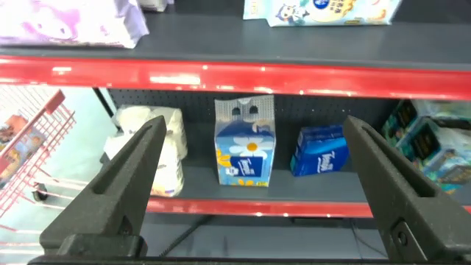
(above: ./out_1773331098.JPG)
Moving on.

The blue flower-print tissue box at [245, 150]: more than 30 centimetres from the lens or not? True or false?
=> True
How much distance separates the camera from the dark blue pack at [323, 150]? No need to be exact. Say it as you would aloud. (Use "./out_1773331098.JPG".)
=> Sixty centimetres
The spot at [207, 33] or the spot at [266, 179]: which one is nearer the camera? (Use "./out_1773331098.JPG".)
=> The spot at [207, 33]
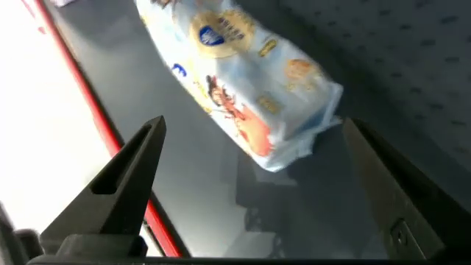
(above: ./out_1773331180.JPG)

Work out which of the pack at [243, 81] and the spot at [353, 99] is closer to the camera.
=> The pack at [243, 81]
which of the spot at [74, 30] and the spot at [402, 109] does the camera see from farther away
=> The spot at [74, 30]
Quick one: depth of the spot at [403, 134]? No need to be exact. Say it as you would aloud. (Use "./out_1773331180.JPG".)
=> Twenty-seven centimetres
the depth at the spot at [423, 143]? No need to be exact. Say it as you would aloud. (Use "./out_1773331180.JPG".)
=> Twenty-seven centimetres
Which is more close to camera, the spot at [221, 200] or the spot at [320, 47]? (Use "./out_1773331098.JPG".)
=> The spot at [320, 47]
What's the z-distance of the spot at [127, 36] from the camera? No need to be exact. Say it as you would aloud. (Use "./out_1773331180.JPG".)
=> Thirty-five centimetres
